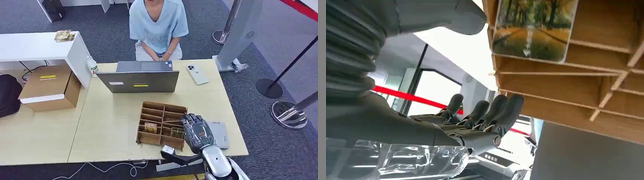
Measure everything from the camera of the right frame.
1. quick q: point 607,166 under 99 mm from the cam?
No.
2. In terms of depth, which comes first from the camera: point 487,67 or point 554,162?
Point 554,162.
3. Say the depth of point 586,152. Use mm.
249 mm.
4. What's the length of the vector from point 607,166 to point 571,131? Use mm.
66 mm.
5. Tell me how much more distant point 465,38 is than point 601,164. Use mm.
99 mm.
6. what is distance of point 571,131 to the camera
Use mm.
270 mm.
